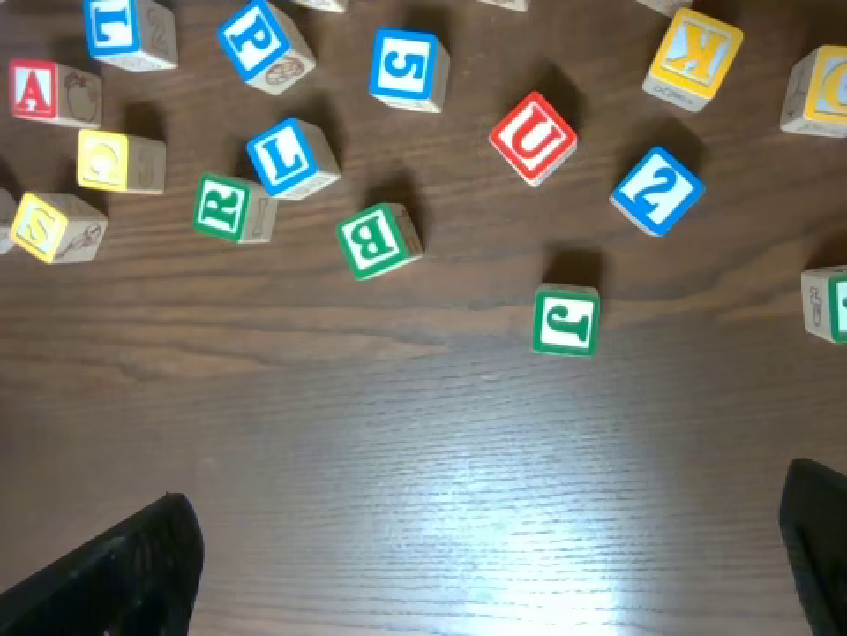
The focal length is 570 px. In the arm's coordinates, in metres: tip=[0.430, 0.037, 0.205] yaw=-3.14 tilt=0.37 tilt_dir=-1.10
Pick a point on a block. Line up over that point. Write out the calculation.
Block: pixel (842, 76)
Going straight down, the gripper lands at: (538, 350)
Error right in the picture: about 0.124 m
Error up in the picture: about 0.120 m
Picture right, in the arm's axes = (cos(yaw), sin(yaw)) = (cos(-3.14), sin(-3.14)) = (-1.000, -0.002)
Picture up, in the arm's axes = (-sin(yaw), cos(yaw)) = (0.002, -1.000)
Move = error right * picture right + error up * picture up = 0.124 * (-1.000, -0.002) + 0.120 * (0.002, -1.000) = (-0.124, -0.120) m
Target = tip + move = (0.430, 0.037) + (-0.124, -0.120) = (0.306, -0.083) m
Length of the move = sqrt((-0.124)^2 + (-0.120)^2) = 0.173 m
Lined up before the move (within 0.02 m)? 0.173 >= 0.02, so no
